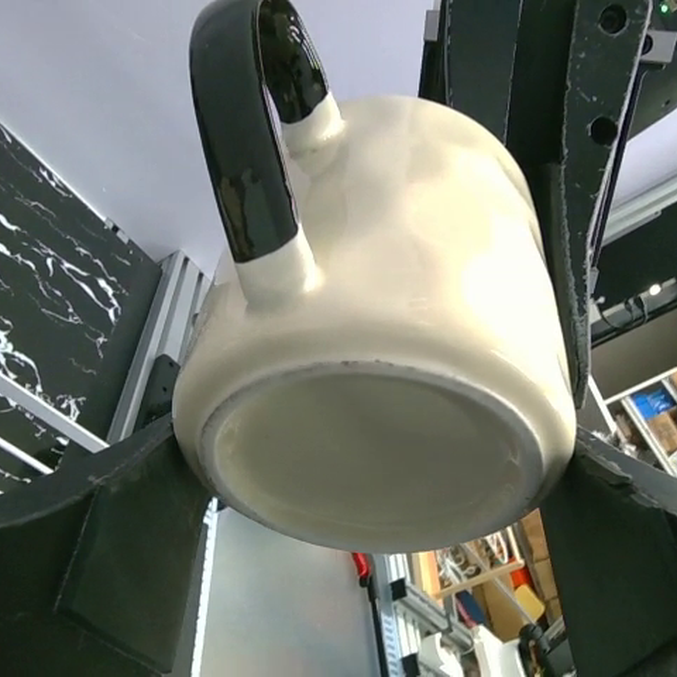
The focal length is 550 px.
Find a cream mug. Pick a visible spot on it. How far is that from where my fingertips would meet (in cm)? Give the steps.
Where the fingertips would meet: pixel (377, 415), depth ≈ 14.9 cm
Cream mug: pixel (374, 402), depth ≈ 9.5 cm
Ahead = object depth - fingertip depth = 9.5 - 14.9 = -5.4 cm
Right of the fingertips ≈ 0.0 cm
Down from the fingertips ≈ -0.9 cm
Total distance = √(ahead² + right² + down²) = √((-5.4)² + 0.0² + (-0.9)²) = 5.5 cm
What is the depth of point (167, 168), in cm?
68.3
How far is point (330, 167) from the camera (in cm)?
11.4
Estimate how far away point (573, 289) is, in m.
0.138
